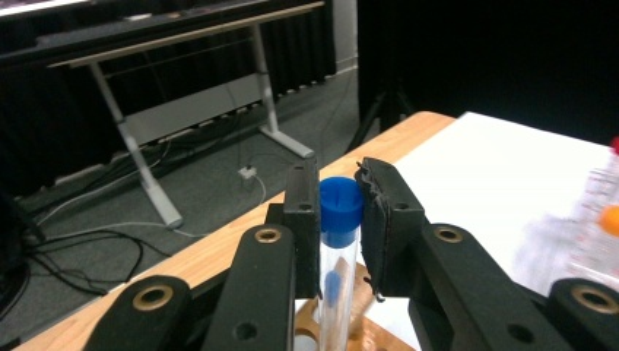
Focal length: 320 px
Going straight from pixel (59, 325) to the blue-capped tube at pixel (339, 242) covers 0.401 meters.
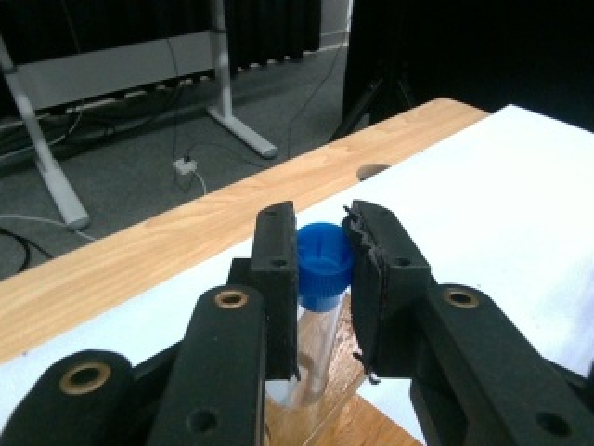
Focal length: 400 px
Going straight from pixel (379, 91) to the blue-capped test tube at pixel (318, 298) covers 1.485 meters.
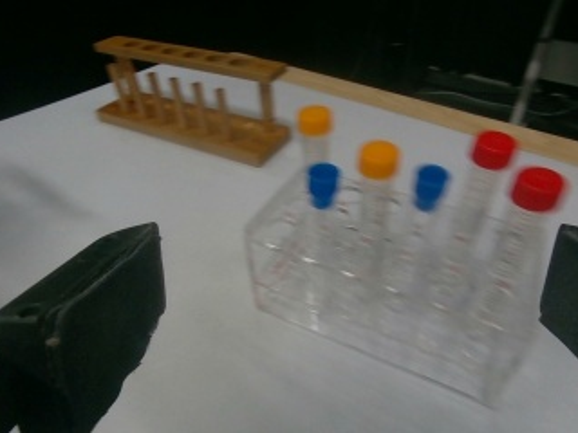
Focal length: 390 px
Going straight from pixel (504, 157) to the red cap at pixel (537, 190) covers 0.030 meters.
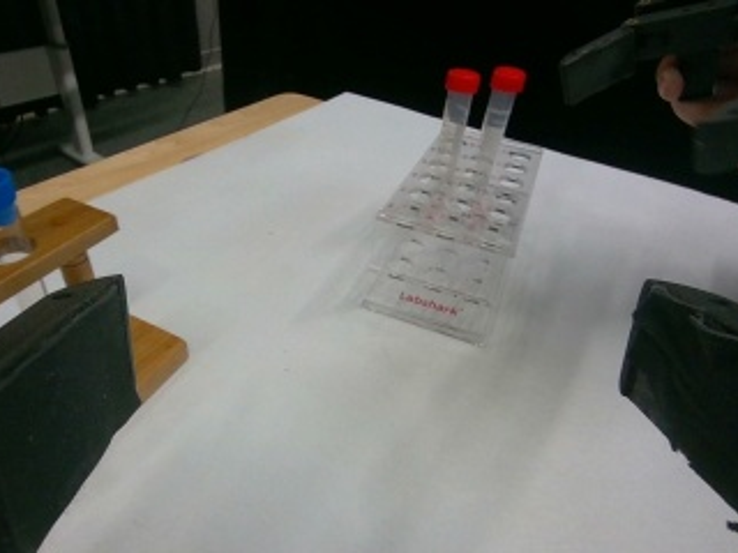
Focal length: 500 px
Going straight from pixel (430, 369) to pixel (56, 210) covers 0.217 meters.
